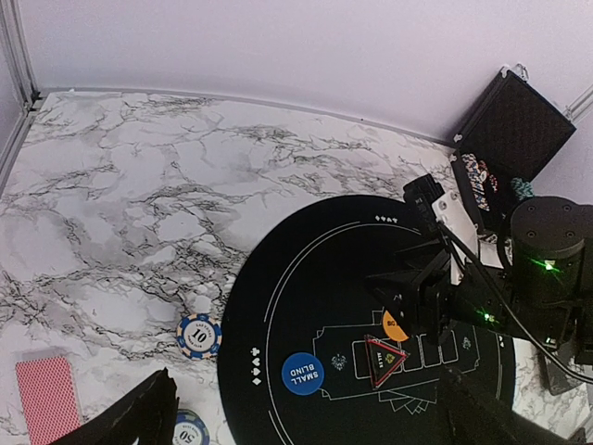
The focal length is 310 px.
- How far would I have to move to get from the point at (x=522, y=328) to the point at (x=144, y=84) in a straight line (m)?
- 0.604 m.
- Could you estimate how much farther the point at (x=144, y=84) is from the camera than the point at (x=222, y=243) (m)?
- 0.082 m.
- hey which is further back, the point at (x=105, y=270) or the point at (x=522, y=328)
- The point at (x=105, y=270).
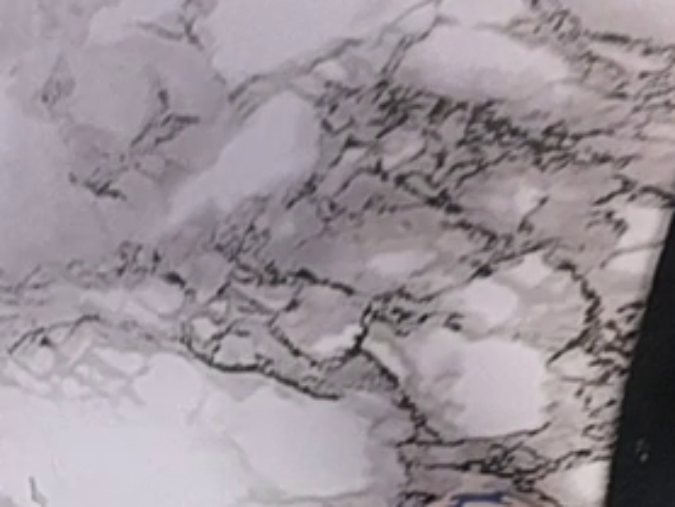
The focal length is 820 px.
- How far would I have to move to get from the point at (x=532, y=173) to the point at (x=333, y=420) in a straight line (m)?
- 0.068 m.
